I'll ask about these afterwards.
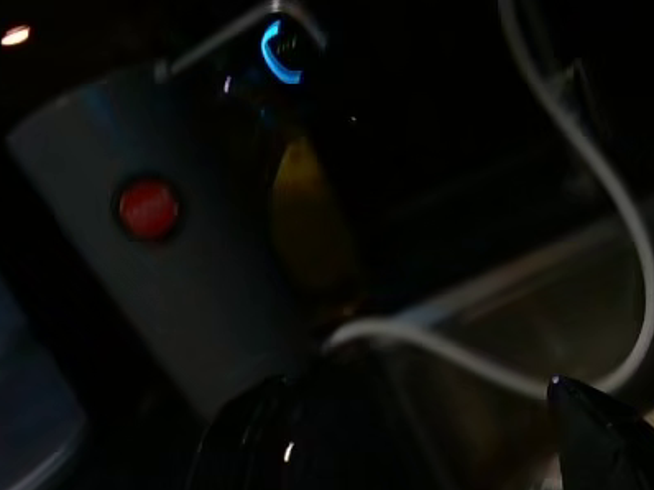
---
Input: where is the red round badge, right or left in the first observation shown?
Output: Left.
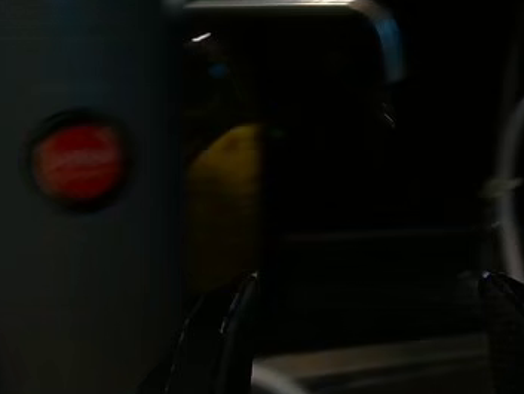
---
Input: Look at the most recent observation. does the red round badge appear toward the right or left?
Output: Left.
